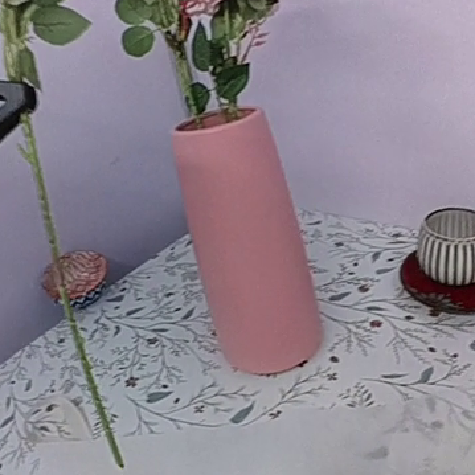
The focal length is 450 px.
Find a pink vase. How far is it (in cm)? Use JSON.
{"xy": [240, 208], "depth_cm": 38.9}
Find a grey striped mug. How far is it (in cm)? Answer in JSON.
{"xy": [459, 250], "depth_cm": 48.8}
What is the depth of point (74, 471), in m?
0.42
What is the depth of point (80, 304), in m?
0.69
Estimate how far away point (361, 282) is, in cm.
60.0
